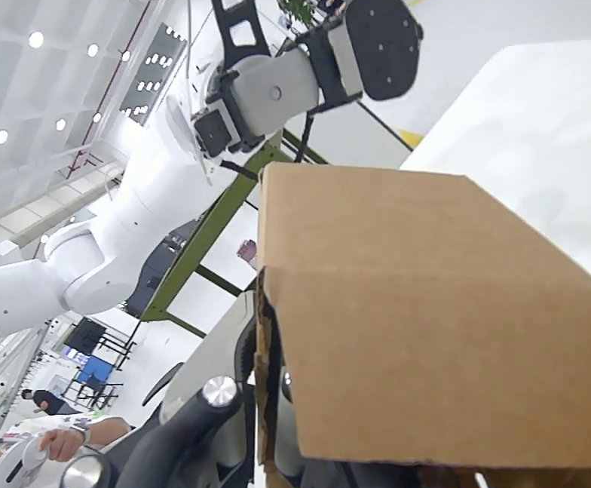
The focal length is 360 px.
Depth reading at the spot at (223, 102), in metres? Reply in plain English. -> 0.233 m or so.
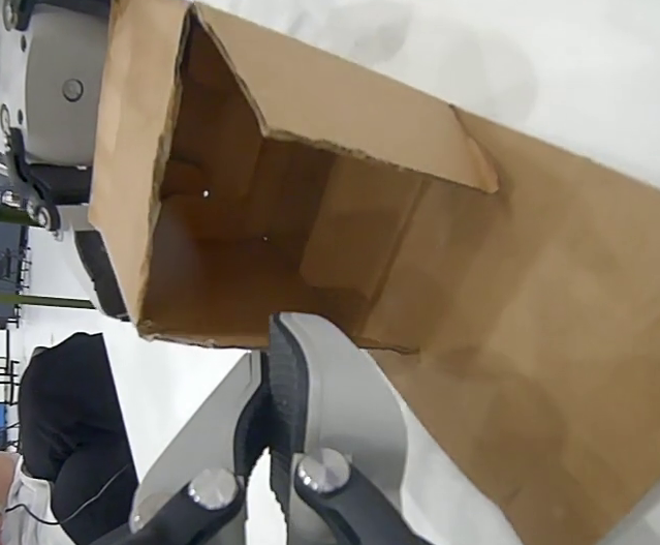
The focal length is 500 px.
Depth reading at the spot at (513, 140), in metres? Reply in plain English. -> 0.128 m or so.
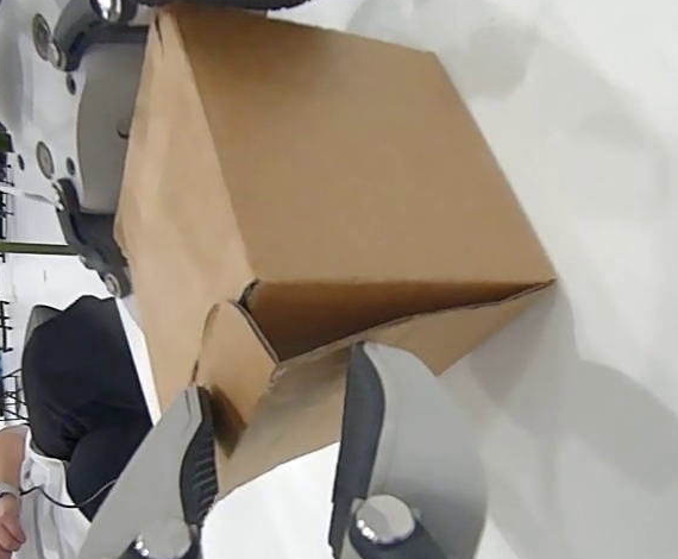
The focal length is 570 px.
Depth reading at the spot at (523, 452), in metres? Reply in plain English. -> 0.150 m or so.
